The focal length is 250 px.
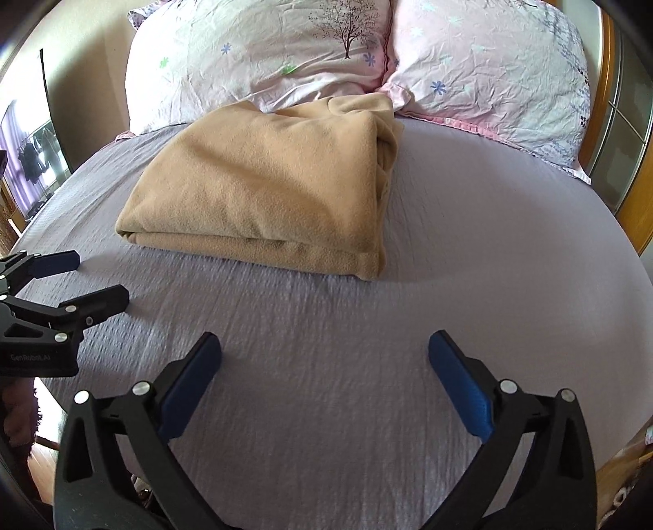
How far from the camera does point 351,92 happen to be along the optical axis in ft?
1.040

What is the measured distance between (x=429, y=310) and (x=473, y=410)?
0.063 metres

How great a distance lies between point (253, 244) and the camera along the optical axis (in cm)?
13.2

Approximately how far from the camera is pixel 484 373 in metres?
0.071

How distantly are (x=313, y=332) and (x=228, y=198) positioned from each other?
0.079 metres

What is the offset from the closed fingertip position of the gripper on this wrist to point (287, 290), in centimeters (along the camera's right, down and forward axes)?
(-2.1, -2.4, 0.1)

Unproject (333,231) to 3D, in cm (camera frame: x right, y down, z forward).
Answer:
(0.3, -1.6, 10.8)

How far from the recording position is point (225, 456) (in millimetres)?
76

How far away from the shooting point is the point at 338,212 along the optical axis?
4.26 inches

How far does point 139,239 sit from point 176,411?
5.64 inches

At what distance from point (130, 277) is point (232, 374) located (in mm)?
106

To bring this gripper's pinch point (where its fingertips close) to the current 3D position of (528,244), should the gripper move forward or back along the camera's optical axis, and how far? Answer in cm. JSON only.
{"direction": "forward", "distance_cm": 2.9}

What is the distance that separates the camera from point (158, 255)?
0.483 ft

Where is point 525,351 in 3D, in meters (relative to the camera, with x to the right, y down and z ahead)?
(0.110, 0.046, 0.100)

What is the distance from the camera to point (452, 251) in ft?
0.485

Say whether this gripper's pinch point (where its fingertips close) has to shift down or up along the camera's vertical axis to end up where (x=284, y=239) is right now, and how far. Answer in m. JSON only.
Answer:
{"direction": "up", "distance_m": 0.050}

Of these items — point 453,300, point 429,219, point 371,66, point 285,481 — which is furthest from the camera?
point 371,66

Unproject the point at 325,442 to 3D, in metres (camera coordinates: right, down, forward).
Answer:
(0.000, 0.069, 0.082)

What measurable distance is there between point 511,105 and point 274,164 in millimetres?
404

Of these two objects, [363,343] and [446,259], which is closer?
[363,343]

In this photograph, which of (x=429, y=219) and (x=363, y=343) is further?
(x=429, y=219)

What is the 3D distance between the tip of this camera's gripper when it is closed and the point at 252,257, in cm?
6.0

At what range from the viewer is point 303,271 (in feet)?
0.452

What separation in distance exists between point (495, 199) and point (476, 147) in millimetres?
152

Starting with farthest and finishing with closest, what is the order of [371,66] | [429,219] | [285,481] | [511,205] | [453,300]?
1. [371,66]
2. [511,205]
3. [429,219]
4. [453,300]
5. [285,481]

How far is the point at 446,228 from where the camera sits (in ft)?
0.533

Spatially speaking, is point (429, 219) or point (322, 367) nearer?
point (322, 367)
